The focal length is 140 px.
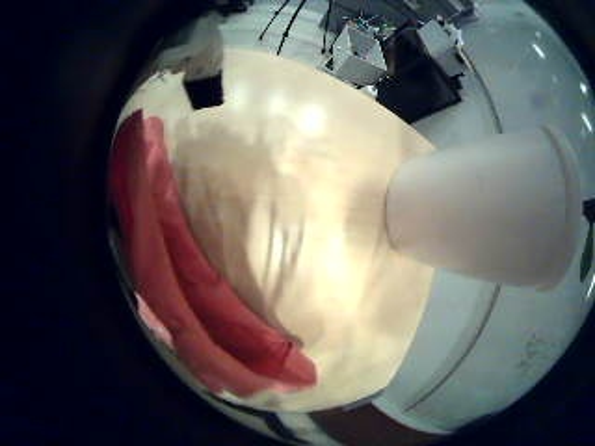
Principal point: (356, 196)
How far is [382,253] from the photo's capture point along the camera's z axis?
7.26 inches

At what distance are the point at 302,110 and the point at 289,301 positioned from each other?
0.684ft

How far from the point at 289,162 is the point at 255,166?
32 mm

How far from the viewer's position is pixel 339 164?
0.156m

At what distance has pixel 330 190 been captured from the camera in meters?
0.149

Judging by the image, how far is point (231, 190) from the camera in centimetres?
9.7

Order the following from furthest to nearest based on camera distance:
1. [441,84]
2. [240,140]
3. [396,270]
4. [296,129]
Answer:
1. [441,84]
2. [396,270]
3. [296,129]
4. [240,140]

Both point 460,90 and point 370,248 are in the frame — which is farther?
point 460,90

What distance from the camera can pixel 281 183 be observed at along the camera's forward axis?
0.122 meters

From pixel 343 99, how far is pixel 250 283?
23.7 centimetres

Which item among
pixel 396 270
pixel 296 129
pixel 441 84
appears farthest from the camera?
pixel 441 84

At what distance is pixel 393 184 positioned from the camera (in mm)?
185

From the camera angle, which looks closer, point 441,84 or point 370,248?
point 370,248

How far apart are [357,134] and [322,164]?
0.065 m

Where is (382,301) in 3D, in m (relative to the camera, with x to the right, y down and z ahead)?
(0.039, 0.164, 0.183)

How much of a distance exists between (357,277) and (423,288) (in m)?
0.186

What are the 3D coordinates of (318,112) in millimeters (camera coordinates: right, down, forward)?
(-45, -97, 144)

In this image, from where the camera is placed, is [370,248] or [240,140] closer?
[240,140]

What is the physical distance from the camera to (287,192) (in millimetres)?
125

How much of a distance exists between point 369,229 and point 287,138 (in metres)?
0.141

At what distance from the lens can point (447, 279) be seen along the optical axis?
22.13 inches

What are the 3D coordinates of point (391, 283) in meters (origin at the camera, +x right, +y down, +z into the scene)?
(0.053, 0.136, 0.193)

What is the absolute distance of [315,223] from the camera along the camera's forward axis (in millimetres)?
138
